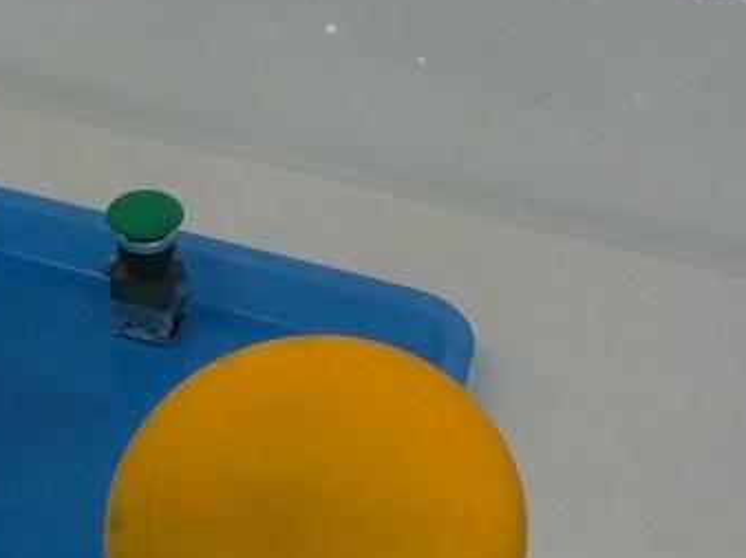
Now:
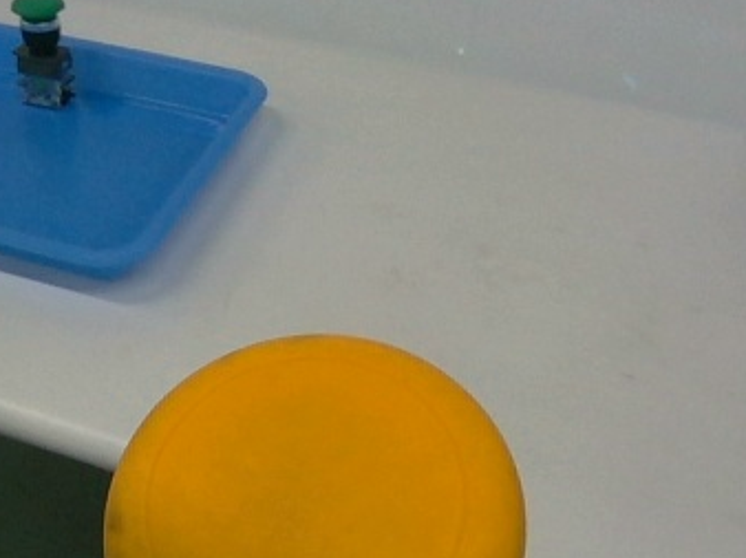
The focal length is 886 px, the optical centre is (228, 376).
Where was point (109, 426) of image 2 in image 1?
out of view
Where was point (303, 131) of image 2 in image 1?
[514, 376]
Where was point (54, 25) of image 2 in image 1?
[167, 243]
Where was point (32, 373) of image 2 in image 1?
out of view
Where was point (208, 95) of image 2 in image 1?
[378, 324]
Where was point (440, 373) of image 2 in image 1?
moved
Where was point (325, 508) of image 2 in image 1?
moved
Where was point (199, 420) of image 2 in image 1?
moved
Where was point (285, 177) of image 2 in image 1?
hidden
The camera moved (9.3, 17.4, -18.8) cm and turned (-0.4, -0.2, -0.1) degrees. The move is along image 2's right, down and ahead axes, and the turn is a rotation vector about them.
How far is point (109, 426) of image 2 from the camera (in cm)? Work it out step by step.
Same point in image 1: out of view, so can't triangulate
Depth ~ 42.3 cm
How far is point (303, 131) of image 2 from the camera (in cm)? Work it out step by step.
Same point in image 1: (514, 376)
Lens distortion: small
Without the rotation = (514, 376) rotated by (0.4, 0.2, 0.1) degrees = (517, 370)
Shift in y = 370 - 131 = 239 px
Pixels from centre = 370 - 376 = -6 px
Depth = (focal length * move down - pixels from centre * move ahead) / shift = (886 * 17.4 - (-6) * (-18.8)) / 239 = (15416.4 - 112.8) / 239 = 15303.6 / 239 = 64.0 cm
